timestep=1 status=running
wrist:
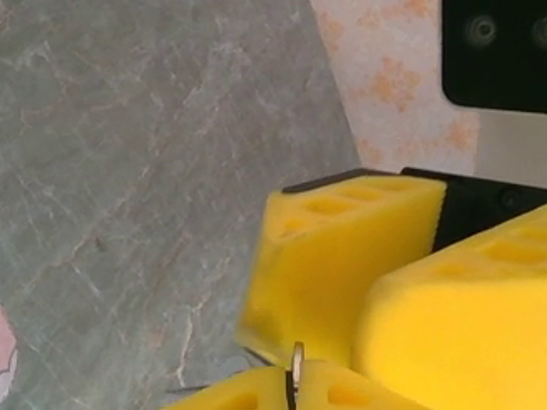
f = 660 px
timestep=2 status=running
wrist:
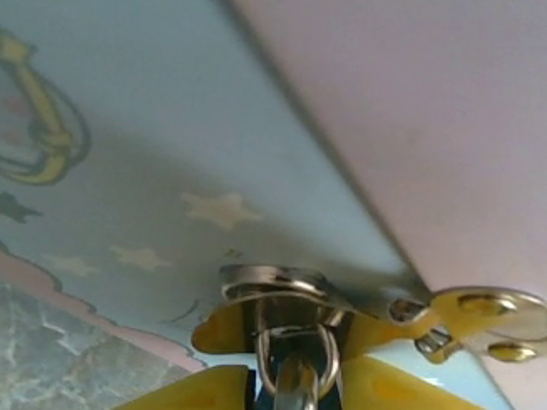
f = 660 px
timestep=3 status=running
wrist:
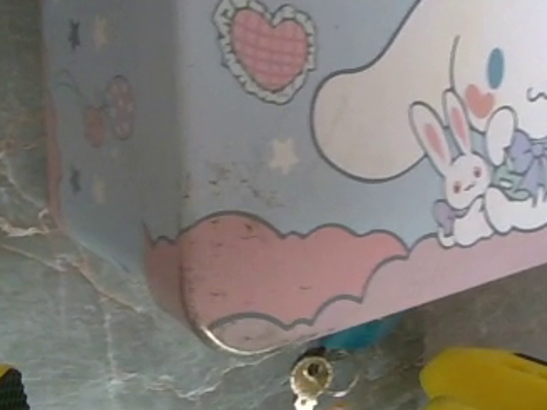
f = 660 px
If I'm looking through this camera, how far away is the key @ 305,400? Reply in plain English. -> The estimated depth of the key @ 305,400 from the camera is 22.0 centimeters.
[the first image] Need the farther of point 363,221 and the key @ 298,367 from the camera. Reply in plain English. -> Of point 363,221 and the key @ 298,367, the more distant from the viewpoint is point 363,221.
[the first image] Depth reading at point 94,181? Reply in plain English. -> From where the picture was taken, point 94,181 is about 34.9 centimeters away.
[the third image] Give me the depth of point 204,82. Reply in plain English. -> The depth of point 204,82 is 9.6 centimeters.
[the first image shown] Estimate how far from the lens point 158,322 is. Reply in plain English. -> The range from the camera to point 158,322 is 37.4 centimeters.
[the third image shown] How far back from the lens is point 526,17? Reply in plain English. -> The z-distance from the camera to point 526,17 is 13.4 centimeters.
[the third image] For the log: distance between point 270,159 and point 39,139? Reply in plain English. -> Taking depth into account, point 270,159 and point 39,139 are 7.5 centimeters apart.
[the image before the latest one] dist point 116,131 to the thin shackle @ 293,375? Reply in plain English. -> Going straight from point 116,131 to the thin shackle @ 293,375 covers 3.3 centimeters.
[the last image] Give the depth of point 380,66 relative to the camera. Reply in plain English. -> The camera depth at point 380,66 is 11.3 centimeters.
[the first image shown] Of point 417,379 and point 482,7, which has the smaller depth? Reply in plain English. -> Of point 417,379 and point 482,7, the shallower in depth is point 417,379.
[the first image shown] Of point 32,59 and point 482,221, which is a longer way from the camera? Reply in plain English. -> Of point 32,59 and point 482,221, the one sitting further away is point 32,59.
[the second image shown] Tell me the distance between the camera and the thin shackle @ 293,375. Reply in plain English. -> The thin shackle @ 293,375 has a depth from the camera of 7.3 centimeters.
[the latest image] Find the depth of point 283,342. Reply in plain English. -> The camera is separated from point 283,342 by 11.2 centimeters.
